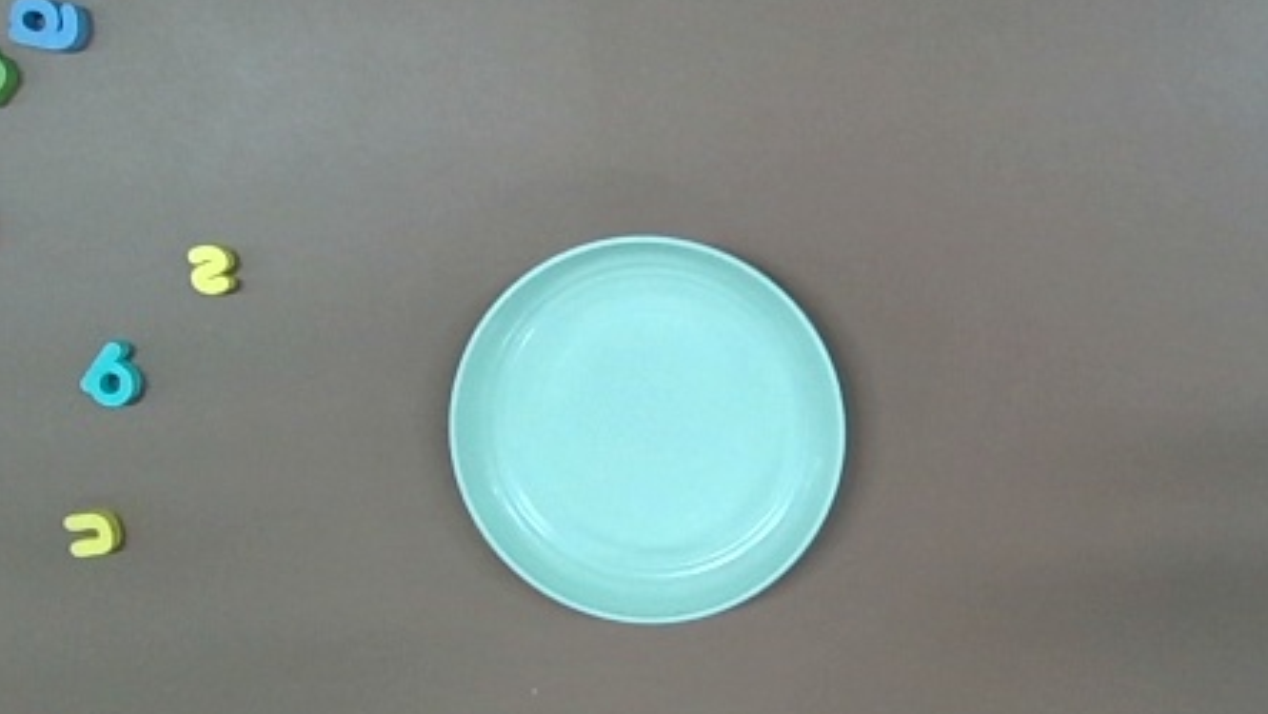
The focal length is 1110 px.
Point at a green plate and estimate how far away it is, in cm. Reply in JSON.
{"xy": [649, 432], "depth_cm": 57.3}
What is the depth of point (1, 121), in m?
0.56
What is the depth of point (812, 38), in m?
0.55
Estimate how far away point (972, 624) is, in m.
0.60
